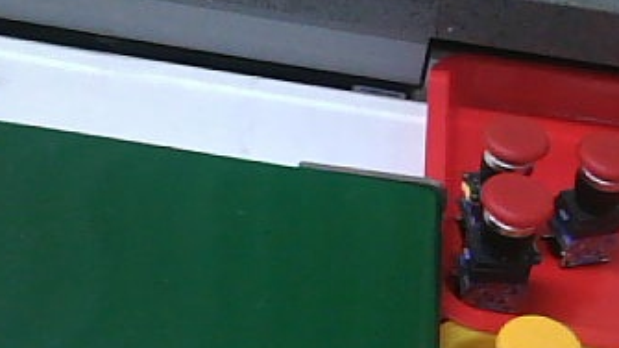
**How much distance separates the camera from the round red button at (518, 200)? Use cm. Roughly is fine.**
46

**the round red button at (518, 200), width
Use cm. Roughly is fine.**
4

